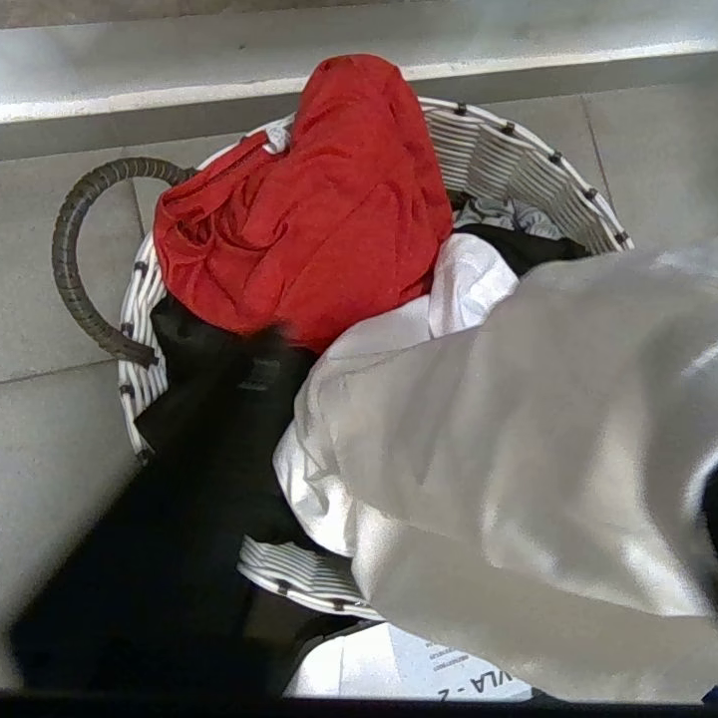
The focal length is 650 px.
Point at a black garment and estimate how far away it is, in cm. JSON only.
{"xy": [526, 250], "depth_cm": 49.8}
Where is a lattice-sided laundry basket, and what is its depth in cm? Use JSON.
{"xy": [500, 163], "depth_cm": 50.5}
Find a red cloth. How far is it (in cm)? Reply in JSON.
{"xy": [300, 232], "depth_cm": 40.7}
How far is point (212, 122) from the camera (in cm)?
73.9
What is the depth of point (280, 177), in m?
0.408
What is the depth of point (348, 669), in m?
0.492
